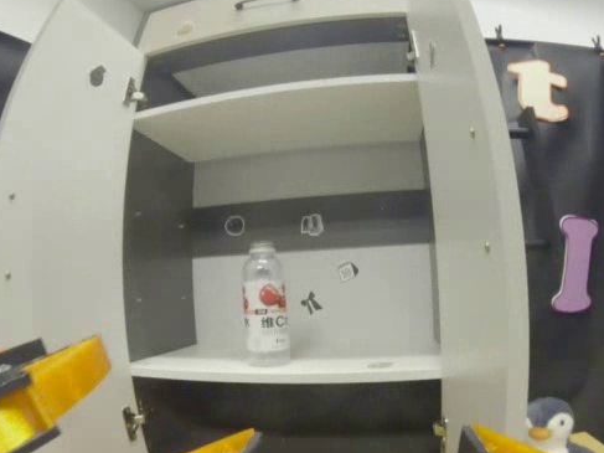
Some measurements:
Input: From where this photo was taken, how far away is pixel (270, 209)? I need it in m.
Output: approx. 0.873 m
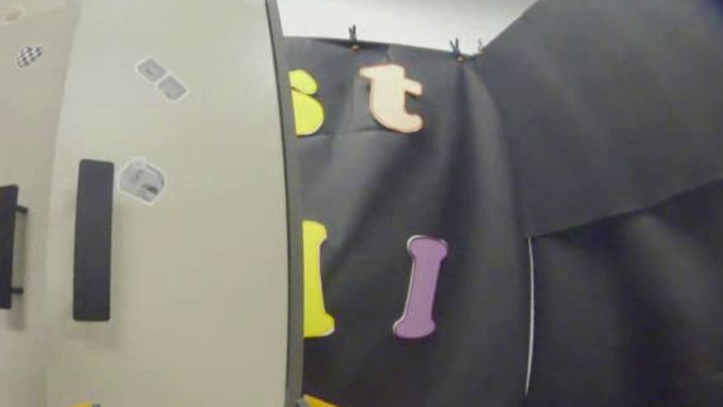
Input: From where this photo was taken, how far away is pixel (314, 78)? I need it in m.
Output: approx. 1.202 m
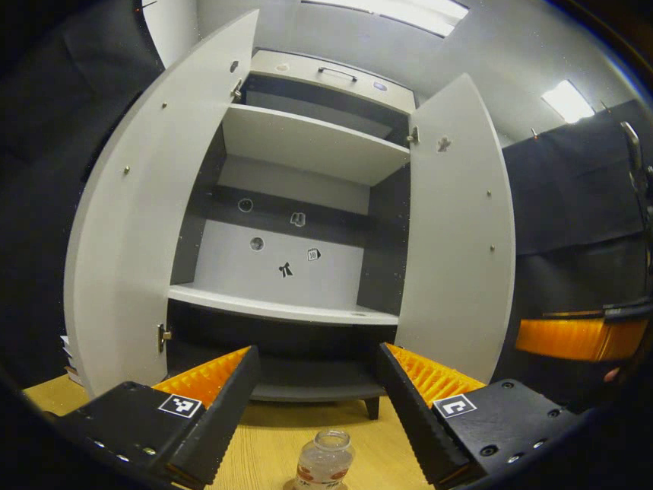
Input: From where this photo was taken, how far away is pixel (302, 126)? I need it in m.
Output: approx. 0.478 m
